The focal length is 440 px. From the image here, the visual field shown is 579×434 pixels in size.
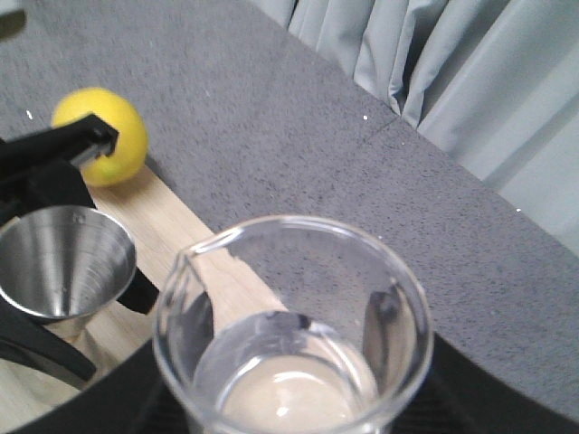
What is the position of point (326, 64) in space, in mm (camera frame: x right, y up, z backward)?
(44, 191, -594)

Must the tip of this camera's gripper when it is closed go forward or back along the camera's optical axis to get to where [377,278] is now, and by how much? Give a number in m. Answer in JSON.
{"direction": "back", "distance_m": 0.020}

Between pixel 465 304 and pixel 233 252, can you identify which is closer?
pixel 233 252

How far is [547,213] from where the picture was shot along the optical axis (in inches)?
20.97

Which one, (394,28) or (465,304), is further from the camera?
(394,28)

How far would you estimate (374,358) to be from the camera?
104mm

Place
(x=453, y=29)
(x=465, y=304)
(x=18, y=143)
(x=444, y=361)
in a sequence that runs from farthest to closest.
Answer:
1. (x=453, y=29)
2. (x=465, y=304)
3. (x=18, y=143)
4. (x=444, y=361)

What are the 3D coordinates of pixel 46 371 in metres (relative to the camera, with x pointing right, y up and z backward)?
(-0.096, -0.064, -0.174)

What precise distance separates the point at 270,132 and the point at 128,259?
324 mm

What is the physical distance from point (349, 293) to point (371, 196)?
37.3 centimetres

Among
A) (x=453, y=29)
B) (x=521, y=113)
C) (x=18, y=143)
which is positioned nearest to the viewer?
(x=18, y=143)

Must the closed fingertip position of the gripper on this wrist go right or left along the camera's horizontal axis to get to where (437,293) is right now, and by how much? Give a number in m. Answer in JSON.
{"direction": "right", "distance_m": 0.135}

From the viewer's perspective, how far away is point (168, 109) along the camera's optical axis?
0.45m

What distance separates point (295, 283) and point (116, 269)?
0.10 meters

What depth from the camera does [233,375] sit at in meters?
0.12

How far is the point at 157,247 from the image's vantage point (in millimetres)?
330

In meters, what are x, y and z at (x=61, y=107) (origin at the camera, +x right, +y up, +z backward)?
(-0.164, 0.071, -0.315)

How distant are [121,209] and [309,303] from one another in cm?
26.5

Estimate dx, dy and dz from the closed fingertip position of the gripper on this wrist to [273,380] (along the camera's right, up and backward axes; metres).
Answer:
(-0.006, -0.014, 0.000)

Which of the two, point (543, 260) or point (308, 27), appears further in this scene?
point (308, 27)

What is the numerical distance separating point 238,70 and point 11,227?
40.7 cm

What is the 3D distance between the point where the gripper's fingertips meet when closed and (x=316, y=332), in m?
0.006

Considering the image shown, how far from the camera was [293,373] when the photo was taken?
4.65 inches

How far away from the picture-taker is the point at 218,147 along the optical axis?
43.9 centimetres

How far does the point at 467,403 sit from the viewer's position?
0.07 metres

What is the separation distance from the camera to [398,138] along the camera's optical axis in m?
0.55

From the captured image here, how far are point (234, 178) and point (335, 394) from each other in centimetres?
32.2
